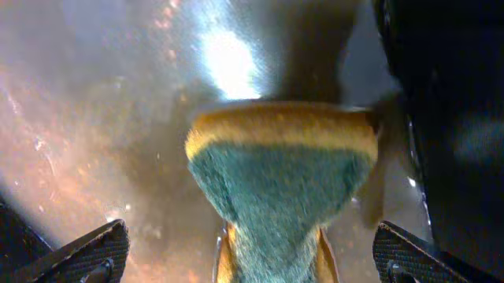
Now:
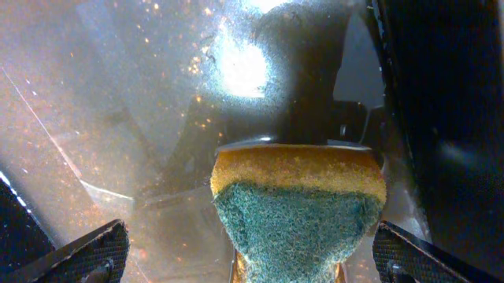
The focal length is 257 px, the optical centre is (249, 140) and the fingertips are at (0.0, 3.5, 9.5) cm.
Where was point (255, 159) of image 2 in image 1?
[234, 120]
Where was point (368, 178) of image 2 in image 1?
[358, 135]
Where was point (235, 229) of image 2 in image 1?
[216, 195]
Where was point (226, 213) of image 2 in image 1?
[204, 178]
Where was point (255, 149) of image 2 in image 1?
[235, 110]
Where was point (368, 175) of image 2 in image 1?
[358, 132]
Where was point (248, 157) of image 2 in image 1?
[227, 118]
